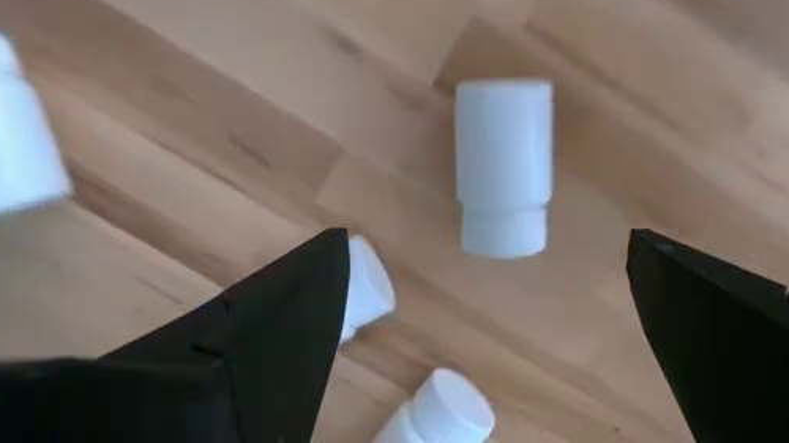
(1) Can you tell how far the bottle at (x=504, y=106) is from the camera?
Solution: Roughly 19.9 centimeters.
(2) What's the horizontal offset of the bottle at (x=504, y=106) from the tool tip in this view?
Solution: Right by 1.1 centimeters.
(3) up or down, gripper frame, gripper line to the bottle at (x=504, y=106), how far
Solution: Up by 0.5 centimeters.
